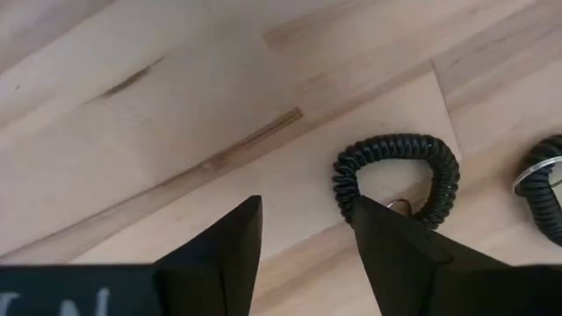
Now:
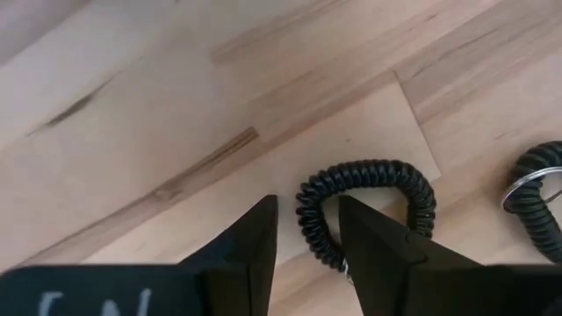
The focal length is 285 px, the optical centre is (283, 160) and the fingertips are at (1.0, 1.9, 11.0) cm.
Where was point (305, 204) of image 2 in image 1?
[340, 173]
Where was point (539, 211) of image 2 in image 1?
[546, 195]
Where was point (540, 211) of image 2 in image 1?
[546, 194]
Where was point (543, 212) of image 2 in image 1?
[549, 196]
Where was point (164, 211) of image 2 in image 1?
[209, 182]
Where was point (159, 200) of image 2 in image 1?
[204, 172]
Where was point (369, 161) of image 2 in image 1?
[404, 134]
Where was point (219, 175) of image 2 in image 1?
[265, 149]
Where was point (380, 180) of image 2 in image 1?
[413, 152]
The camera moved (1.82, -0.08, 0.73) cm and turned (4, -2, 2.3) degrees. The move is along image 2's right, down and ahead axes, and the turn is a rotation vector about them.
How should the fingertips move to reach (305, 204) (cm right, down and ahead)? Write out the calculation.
Match in image 1: (340, 173)
Lens distortion: small
With the camera's turn undone = (340, 173) rotated by (-4, 2, -2.3) degrees = (352, 191)
Parallax in x = 352 - 305 = 47 px
Pixels from centre = 352 - 283 = 69 px
Depth = (focal length * move right - pixels from centre * move ahead) / parallax = (285 * 1.82 - 69 * 0.73) / 47 = (518.7 - 50.37) / 47 = 468.33 / 47 = 10.0 cm
Right of the camera = (x - centre x) * depth / focal length = (305 - 283) * 10.0 / 285 = 0.8 cm
Down from the camera = (y - centre y) * depth / focal length = (204 - 160) * 10.0 / 285 = 1.5 cm
From the fingertips = (right, down, depth) - fingertips = (0.8, 1.5, 10.0) - (1.0, 1.9, 11.0) = (-0.2, -0.4, -1.0) cm
Between the fingers? yes
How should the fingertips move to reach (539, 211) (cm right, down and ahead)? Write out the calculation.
Match in image 1: (546, 195)
Lens distortion: small
With the camera's turn undone = (546, 195) rotated by (-4, 2, -2.3) degrees = (570, 206)
Parallax in x = 570 - 539 = 31 px
Pixels from centre = 570 - 283 = 287 px
Depth = (focal length * move right - pixels from centre * move ahead) / parallax = (285 * 1.82 - 287 * 0.73) / 31 = (518.7 - 209.51) / 31 = 309.19 / 31 = 10.0 cm
Right of the camera = (x - centre x) * depth / focal length = (539 - 283) * 10.0 / 285 = 9.0 cm
Down from the camera = (y - centre y) * depth / focal length = (211 - 160) * 10.0 / 285 = 1.8 cm
From the fingertips = (right, down, depth) - fingertips = (9.0, 1.8, 10.0) - (1.0, 1.9, 11.0) = (8.0, -0.1, -1.0) cm
Between the fingers? no
